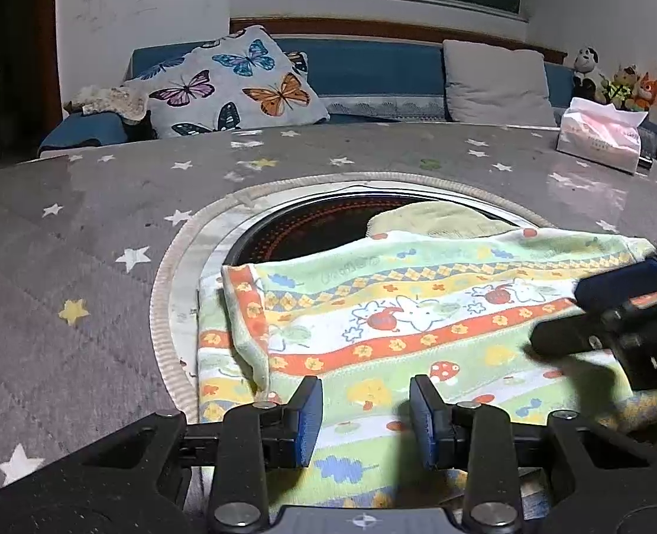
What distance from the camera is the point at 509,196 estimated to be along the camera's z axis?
0.384 metres

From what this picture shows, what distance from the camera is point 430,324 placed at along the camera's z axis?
203mm

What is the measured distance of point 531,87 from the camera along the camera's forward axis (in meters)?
1.882

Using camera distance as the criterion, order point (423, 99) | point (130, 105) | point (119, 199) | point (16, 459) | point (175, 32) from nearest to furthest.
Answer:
1. point (16, 459)
2. point (119, 199)
3. point (130, 105)
4. point (175, 32)
5. point (423, 99)

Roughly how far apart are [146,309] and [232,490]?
186 millimetres

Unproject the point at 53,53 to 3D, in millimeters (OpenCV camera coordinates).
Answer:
(-1208, -919, 1465)

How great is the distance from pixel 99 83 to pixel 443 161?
1.758m

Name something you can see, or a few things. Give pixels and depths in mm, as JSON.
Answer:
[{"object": "tissue box", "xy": [600, 138], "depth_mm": 502}, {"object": "dark round well", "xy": [304, 232], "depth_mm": 316}, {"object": "table", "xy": [38, 280], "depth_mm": 248}, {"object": "pale yellow cloth", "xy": [440, 224], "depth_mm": 309}, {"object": "butterfly pillow", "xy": [233, 84], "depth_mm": 1409}, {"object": "bright patterned cloth", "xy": [423, 315], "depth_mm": 207}]

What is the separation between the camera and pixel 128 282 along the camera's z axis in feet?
0.823

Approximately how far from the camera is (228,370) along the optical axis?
0.187 meters

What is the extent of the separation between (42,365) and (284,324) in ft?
0.430

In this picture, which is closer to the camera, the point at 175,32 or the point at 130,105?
the point at 130,105

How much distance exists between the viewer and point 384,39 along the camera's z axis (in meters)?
1.938

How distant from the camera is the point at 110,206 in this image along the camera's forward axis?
1.113 feet

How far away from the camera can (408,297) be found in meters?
0.217

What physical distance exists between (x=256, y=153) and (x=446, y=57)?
173.9cm

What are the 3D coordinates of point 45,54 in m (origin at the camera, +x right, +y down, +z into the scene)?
(-1.245, -0.916, 1.454)

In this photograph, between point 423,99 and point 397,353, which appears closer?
point 397,353
